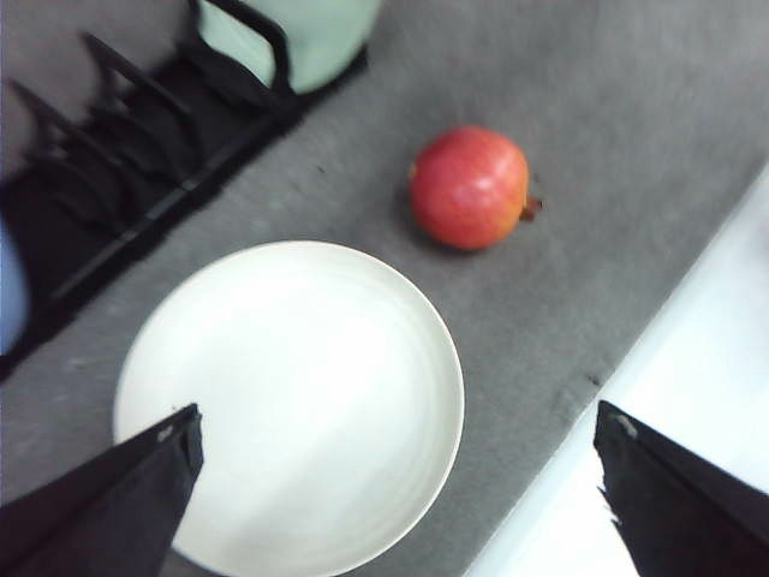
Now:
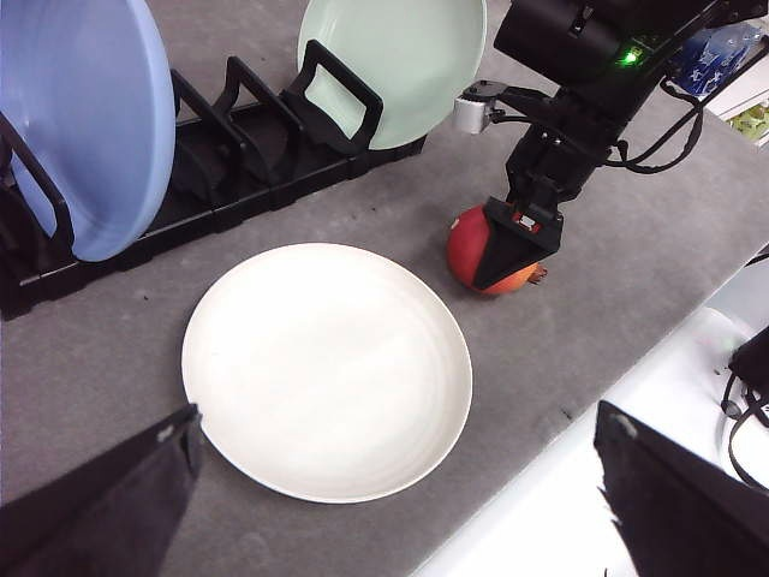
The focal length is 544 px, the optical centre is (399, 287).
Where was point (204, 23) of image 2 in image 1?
out of view
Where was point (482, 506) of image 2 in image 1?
[500, 524]
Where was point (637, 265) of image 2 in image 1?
[671, 141]
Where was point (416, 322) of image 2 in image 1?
[389, 315]
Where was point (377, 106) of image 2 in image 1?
[281, 37]
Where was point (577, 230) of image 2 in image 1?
[584, 115]
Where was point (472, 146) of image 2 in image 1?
[432, 33]
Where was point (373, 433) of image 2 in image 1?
[358, 469]
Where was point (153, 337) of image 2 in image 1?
[95, 415]
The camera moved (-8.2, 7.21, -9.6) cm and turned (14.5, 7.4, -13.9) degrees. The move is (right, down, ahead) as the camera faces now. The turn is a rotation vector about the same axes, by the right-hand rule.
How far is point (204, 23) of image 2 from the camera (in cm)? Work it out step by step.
Match in image 1: out of view, so can't triangulate
Estimated depth ≈ 63.4 cm
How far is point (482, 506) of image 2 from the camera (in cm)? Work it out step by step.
Match in image 1: (500, 524)
Lens distortion: small
Without the rotation = (500, 524) rotated by (-14.5, -7.4, 13.9) degrees = (352, 720)
Disparity in y = 720 − 506 = 214 px
Pixels from centre = 720 − 287 = 433 px
Depth = (focal length × move down − pixels from centre × move ahead) / disparity = (544 × 7.21 − 433 × (-9.6)) / 214 = (3922.24 − (-4156.8)) / 214 = 8079.04 / 214 = 37.8 cm
